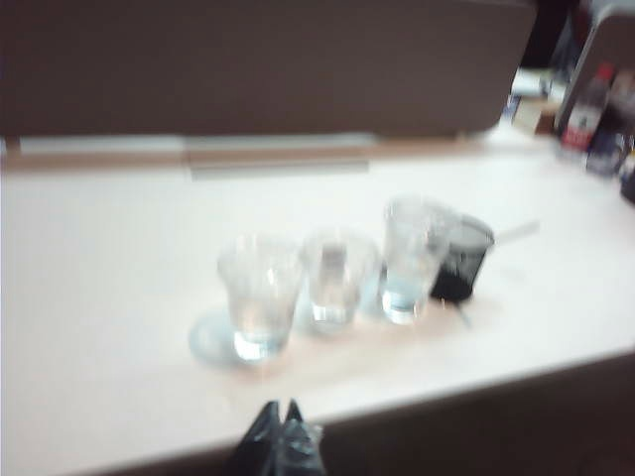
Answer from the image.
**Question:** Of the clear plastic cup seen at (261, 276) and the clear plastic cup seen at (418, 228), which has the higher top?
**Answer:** The clear plastic cup seen at (418, 228)

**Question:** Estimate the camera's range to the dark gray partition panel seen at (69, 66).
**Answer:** Around 80.7 cm

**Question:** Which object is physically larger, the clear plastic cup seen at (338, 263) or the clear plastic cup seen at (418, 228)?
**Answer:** The clear plastic cup seen at (418, 228)

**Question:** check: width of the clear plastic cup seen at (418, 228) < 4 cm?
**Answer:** Nope

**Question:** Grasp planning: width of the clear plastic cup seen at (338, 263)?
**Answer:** Around 7.2 cm

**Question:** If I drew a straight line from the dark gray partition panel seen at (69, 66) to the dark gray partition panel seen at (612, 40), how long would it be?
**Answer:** Around 123.0 cm

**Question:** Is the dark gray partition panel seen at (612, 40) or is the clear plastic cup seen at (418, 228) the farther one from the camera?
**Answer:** The dark gray partition panel

